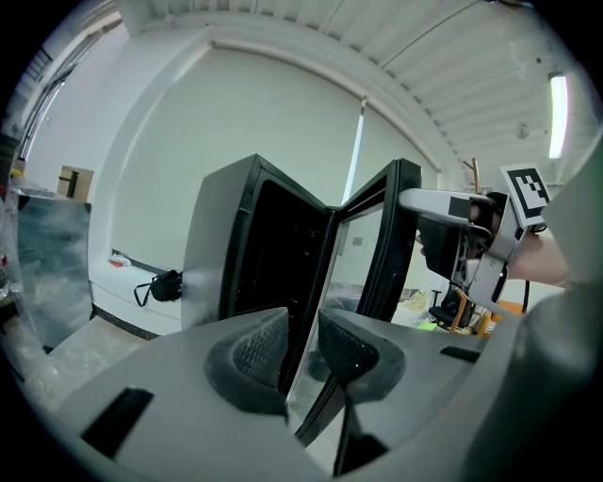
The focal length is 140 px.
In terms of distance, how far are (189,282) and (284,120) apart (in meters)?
1.210

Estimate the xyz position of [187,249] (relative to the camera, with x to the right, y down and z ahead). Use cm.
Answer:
(-39.6, 4.4, 40.6)

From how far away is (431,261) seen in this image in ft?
0.515

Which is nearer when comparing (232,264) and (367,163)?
(232,264)

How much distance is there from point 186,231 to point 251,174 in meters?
0.881

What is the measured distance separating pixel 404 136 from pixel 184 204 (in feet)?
8.172

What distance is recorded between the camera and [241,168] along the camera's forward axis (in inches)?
10.10

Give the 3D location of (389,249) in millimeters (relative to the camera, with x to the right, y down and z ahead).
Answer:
(96, 14, 146)

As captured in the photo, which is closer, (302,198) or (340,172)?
(302,198)

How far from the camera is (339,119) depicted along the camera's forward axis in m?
1.075

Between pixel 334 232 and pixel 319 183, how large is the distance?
69.3 centimetres

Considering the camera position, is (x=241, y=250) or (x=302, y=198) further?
(x=302, y=198)

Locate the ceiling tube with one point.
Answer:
(559, 115)

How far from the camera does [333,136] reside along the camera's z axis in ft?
3.507

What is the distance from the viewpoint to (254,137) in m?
0.868

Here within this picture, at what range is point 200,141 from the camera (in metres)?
0.741

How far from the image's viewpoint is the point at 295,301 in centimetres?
53.8

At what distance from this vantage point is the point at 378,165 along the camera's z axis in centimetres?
126.4
